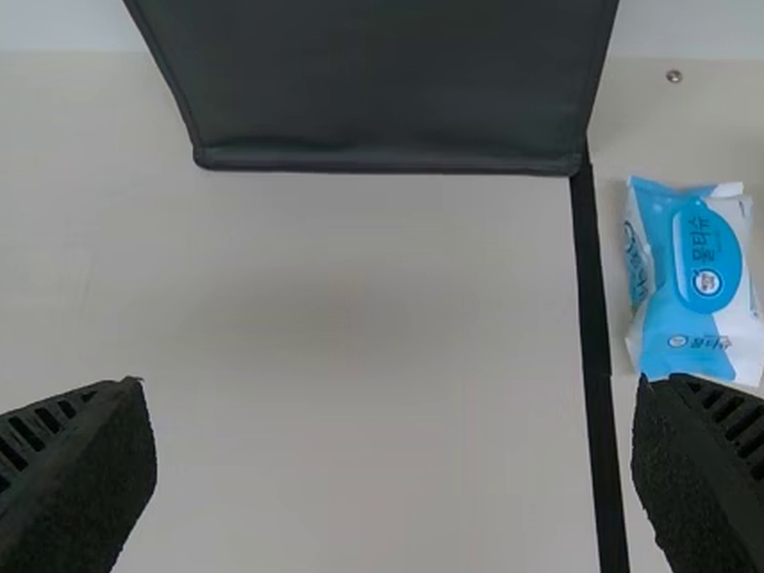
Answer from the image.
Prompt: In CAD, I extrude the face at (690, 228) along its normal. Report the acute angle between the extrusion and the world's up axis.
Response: 2 deg

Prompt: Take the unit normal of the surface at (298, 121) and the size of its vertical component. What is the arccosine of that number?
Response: 88 deg

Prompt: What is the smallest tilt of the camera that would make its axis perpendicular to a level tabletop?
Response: 30 deg

